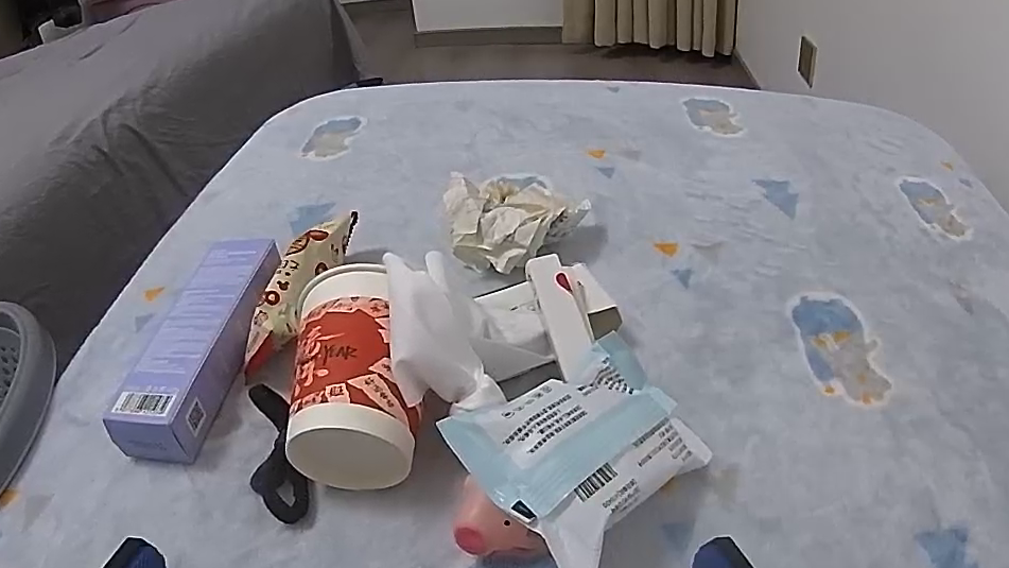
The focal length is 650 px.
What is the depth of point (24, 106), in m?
0.83
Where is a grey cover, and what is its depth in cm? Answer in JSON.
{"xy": [28, 182], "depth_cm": 61.8}
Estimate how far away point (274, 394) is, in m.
0.31
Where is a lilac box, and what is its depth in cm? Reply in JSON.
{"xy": [169, 401], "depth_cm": 29.7}
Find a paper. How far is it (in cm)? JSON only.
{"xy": [505, 220], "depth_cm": 36.1}
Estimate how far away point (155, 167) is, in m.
0.79
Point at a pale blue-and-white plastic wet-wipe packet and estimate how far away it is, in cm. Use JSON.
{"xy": [581, 450], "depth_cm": 22.4}
